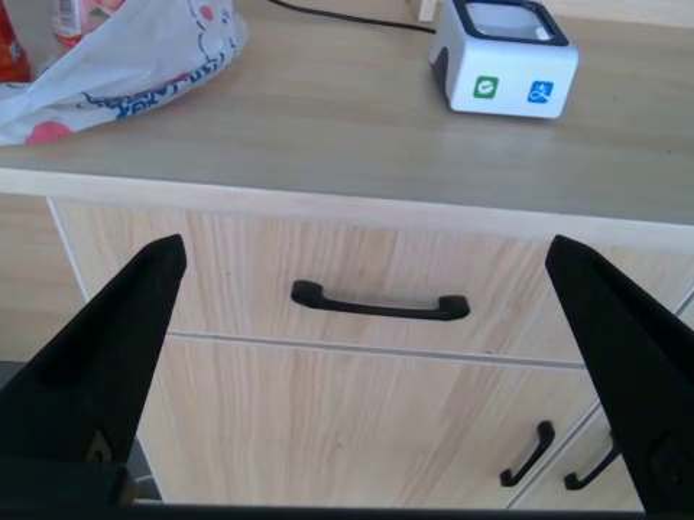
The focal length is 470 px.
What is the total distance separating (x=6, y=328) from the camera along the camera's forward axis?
1102 millimetres

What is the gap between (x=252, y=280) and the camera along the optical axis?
1.134ft

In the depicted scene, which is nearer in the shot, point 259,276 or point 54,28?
point 259,276

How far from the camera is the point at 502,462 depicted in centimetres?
52.0

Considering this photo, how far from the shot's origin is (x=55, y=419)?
0.236 ft

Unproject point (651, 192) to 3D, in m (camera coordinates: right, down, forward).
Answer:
(0.212, -0.047, 0.336)

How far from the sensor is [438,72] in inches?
17.00

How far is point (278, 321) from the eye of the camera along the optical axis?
1.227 ft

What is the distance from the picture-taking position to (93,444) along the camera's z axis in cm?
7.9

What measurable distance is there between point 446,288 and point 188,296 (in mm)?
192

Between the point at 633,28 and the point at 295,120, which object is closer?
the point at 295,120

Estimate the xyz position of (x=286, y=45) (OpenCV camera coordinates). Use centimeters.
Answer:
(-5.9, -21.6, 48.5)

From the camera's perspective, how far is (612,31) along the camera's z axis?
640 millimetres

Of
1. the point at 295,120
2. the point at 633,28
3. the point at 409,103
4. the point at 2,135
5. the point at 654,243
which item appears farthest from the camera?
the point at 633,28

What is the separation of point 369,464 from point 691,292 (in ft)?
1.16

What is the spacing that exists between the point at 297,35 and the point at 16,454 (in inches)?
20.43

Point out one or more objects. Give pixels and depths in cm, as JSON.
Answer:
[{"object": "scanner", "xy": [505, 71], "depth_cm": 37.9}]

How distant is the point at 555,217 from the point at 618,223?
0.04 m
